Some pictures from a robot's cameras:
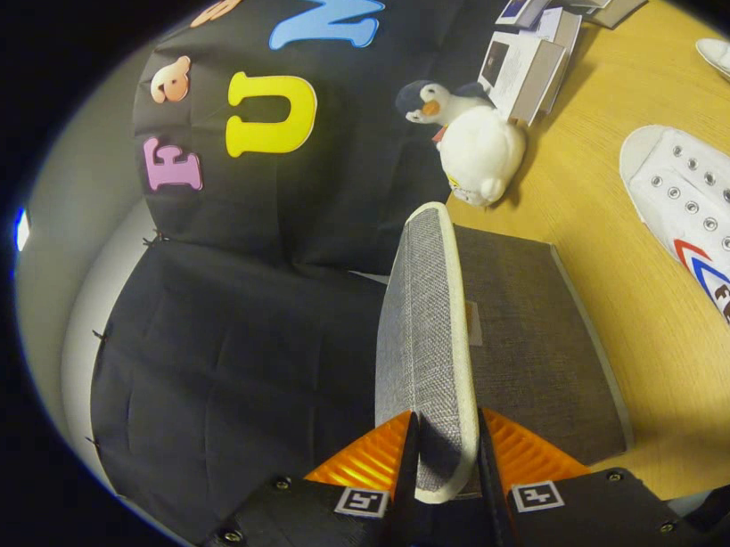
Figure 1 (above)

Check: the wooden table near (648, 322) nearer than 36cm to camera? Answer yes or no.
Yes.
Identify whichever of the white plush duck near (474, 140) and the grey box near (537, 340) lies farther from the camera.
The white plush duck.
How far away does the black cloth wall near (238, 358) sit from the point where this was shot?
87.3cm.
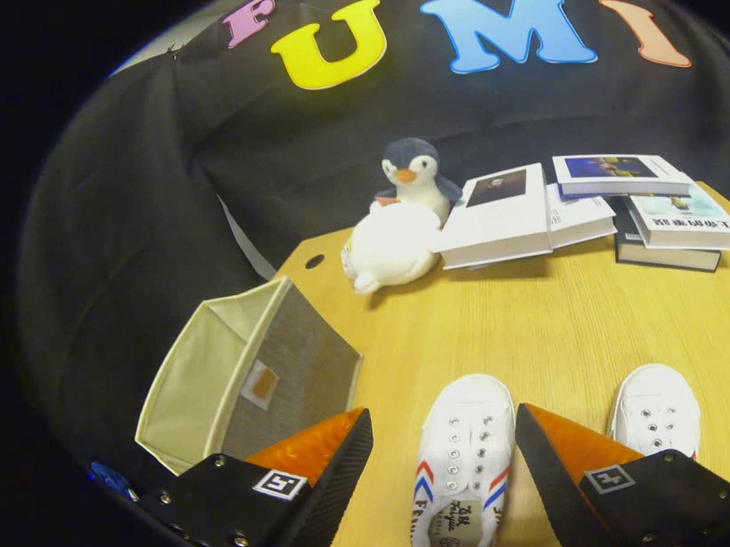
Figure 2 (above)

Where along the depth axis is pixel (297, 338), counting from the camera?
29.9cm.
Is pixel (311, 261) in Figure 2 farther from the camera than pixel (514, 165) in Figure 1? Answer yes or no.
Yes.
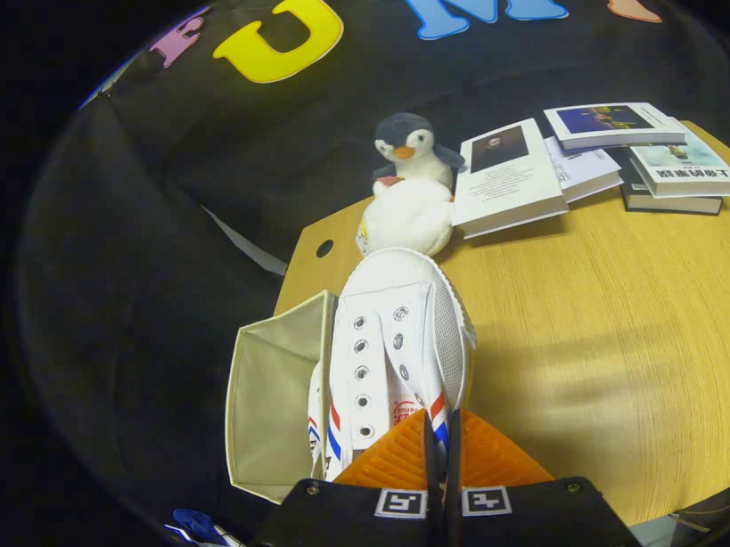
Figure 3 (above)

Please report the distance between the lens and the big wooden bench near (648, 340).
30.0cm.
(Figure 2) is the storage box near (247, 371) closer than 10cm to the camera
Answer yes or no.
No.
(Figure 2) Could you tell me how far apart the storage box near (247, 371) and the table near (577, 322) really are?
35.0cm.
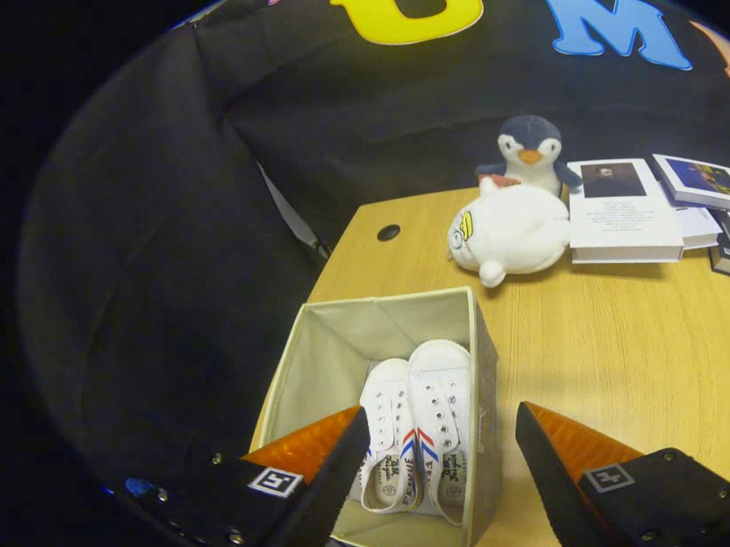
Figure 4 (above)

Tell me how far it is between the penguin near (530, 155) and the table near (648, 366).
57.4cm.
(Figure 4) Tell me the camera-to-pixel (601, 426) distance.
29.3cm.
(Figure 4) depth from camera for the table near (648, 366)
30.1cm.
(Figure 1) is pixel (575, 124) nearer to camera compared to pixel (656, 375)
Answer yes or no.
No.
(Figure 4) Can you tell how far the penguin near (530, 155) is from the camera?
54.2cm.
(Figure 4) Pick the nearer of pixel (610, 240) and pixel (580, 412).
Pixel (580, 412).
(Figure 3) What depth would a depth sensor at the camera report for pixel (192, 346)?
68.8cm.
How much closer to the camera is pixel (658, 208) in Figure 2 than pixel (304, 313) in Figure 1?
76.8cm.
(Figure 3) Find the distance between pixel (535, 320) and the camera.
46.7cm.
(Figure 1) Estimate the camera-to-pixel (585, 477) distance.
4.6cm.
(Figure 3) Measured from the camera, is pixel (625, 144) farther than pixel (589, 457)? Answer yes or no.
Yes.
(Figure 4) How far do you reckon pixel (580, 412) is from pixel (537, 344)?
17.3cm.
